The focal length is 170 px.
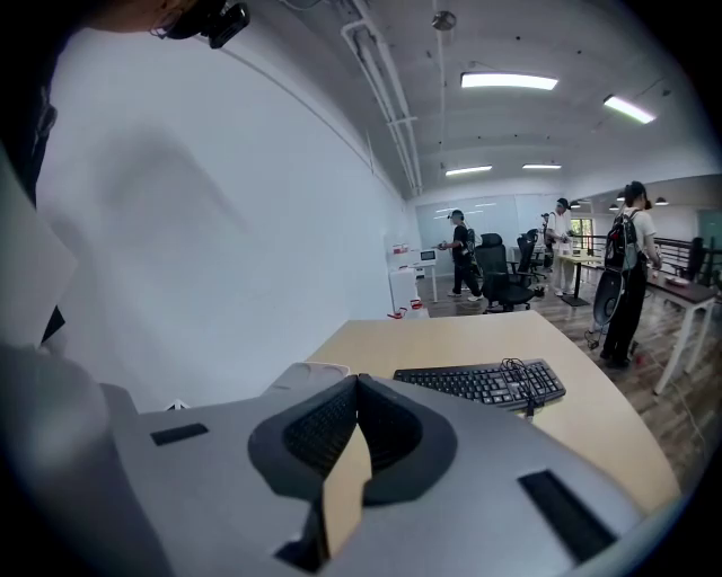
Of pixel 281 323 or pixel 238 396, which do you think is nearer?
pixel 238 396

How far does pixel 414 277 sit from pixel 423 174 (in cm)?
400.5

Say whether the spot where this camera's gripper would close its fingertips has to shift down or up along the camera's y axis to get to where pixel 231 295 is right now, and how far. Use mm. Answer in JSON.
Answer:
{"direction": "up", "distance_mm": 43}

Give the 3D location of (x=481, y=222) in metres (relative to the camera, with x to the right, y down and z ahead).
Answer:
(3.309, -1.931, 3.970)

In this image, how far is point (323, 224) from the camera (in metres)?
0.837

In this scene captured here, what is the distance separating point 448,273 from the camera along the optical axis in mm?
4811

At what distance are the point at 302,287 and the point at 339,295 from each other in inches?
11.19

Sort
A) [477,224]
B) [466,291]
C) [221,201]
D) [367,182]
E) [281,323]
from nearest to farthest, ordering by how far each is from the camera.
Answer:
[221,201], [281,323], [367,182], [466,291], [477,224]

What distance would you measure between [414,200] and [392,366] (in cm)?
508.3

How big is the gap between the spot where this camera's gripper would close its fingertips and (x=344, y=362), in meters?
0.529

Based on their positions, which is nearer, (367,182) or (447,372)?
(447,372)

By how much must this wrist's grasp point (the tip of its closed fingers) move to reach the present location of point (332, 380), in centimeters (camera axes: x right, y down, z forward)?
(-6.6, 16.5, 28.2)

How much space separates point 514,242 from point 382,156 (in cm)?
424.4

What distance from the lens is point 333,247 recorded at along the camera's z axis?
3.004ft

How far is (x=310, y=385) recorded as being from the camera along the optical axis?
1.231ft

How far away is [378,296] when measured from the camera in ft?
5.166

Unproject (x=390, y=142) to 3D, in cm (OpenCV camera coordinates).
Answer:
(56.4, -290.9, 265.8)

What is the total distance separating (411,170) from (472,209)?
7.521 ft

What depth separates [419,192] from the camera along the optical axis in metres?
4.181

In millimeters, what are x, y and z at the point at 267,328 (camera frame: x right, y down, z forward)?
(-302, 118, 502)

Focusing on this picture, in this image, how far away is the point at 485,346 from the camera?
0.494 metres

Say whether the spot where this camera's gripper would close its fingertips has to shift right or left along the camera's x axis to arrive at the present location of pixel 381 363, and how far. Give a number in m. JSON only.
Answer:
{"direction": "right", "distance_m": 0.075}

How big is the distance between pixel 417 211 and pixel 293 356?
16.556 feet

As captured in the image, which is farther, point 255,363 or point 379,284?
point 379,284

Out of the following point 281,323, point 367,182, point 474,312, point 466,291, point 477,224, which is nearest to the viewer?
point 281,323

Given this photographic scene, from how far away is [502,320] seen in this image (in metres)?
0.619

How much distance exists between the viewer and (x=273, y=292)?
538 mm
